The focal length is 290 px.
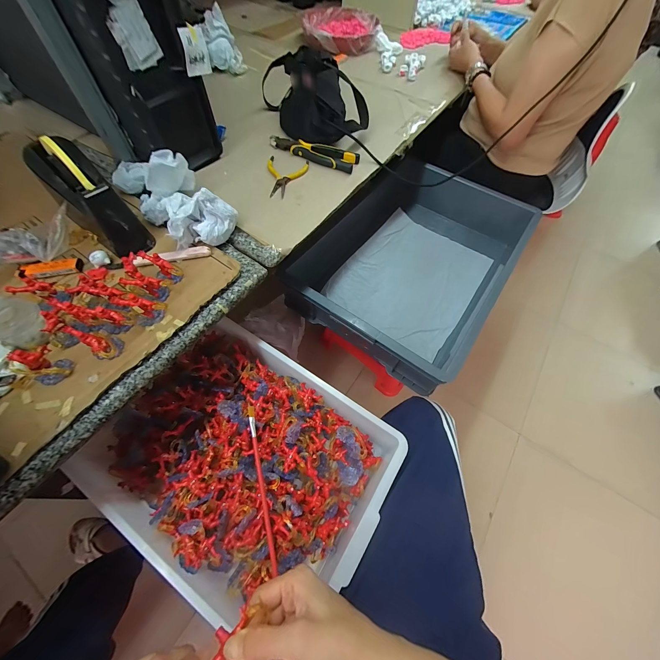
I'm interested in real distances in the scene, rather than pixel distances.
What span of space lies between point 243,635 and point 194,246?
0.477m

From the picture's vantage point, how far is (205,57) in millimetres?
468

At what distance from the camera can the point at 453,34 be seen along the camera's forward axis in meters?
0.911

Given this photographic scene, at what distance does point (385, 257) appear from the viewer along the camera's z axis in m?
0.818

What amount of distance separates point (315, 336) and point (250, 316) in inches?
13.41

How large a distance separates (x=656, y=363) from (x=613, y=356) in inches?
6.37

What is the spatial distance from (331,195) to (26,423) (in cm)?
56.7

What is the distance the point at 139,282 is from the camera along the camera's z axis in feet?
1.286

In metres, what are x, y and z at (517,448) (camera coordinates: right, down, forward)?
(0.690, 0.436, 1.061)

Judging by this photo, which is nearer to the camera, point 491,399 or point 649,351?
point 491,399

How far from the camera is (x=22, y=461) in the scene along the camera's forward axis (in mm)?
327

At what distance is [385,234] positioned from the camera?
0.859m

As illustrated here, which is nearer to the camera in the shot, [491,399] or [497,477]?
[497,477]

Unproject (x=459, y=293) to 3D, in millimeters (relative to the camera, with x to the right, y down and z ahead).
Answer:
(354, -100, 788)

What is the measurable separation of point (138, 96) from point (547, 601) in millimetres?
1552

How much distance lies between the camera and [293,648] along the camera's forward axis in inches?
8.38

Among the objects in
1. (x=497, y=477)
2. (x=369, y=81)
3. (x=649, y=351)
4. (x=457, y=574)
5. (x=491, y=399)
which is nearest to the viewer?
(x=457, y=574)

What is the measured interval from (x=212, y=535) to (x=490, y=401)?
1.056 meters

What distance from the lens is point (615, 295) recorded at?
1.519m

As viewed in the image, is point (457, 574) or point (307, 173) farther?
point (307, 173)

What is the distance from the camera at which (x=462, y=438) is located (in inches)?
40.72

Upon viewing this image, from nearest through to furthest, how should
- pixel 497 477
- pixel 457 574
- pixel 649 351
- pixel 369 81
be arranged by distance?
pixel 457 574 < pixel 369 81 < pixel 497 477 < pixel 649 351

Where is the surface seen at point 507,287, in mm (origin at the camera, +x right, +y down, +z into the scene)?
(933, -224, 1519)
